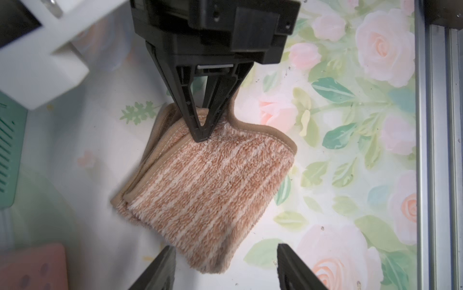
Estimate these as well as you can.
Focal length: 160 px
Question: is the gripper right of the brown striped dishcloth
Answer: Yes

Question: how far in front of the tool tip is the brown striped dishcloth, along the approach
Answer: 6.0 cm

